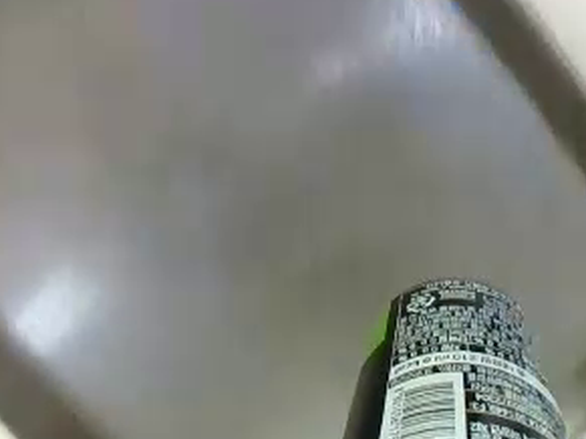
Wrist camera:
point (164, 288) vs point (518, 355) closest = point (518, 355)
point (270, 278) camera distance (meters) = 0.30
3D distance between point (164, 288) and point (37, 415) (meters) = 0.09
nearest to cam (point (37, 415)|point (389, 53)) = point (389, 53)
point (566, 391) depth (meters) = 0.30
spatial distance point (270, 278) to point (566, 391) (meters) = 0.14
